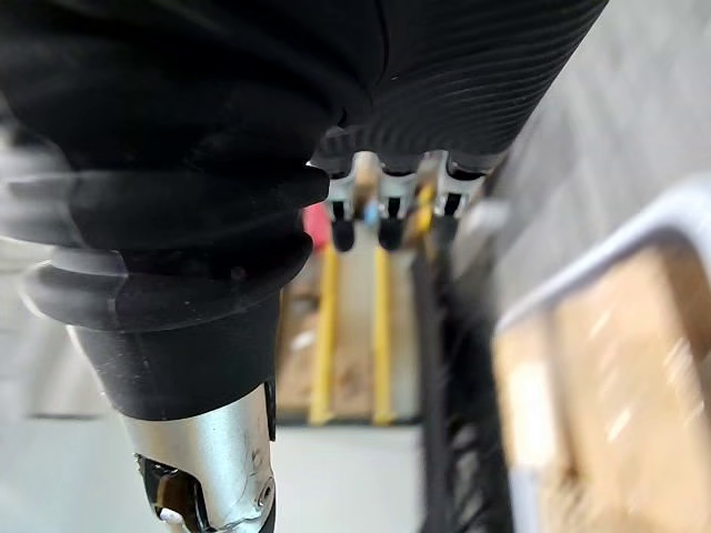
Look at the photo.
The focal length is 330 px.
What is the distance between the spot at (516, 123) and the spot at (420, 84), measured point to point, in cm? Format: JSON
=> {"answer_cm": 3.6}
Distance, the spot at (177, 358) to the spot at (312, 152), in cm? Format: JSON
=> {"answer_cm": 4.9}
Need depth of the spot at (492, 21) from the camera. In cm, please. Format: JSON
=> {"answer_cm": 5.9}
